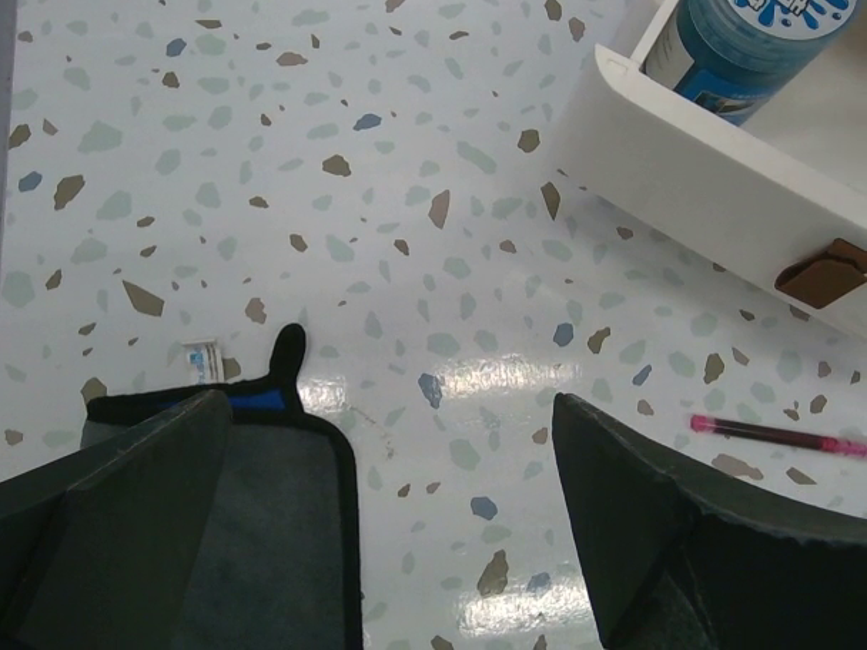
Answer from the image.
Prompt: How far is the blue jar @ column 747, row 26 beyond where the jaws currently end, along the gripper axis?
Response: 15.5 cm

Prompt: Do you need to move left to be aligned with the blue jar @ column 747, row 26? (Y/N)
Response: N

